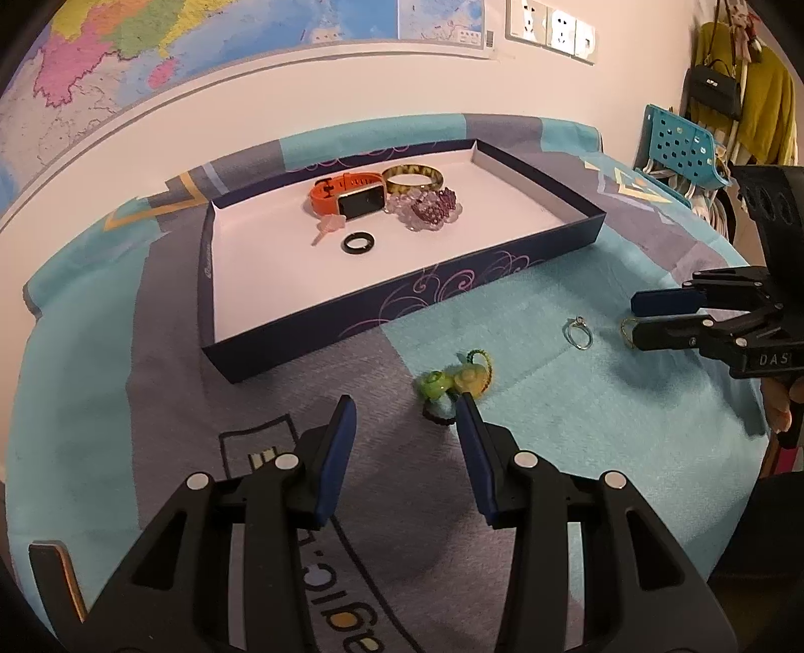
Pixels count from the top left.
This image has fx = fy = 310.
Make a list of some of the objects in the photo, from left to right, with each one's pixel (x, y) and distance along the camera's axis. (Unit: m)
- pink hair clip: [330, 223], 0.224 m
- orange smart watch: [350, 195], 0.220 m
- yellow patterned bangle: [436, 177], 0.286 m

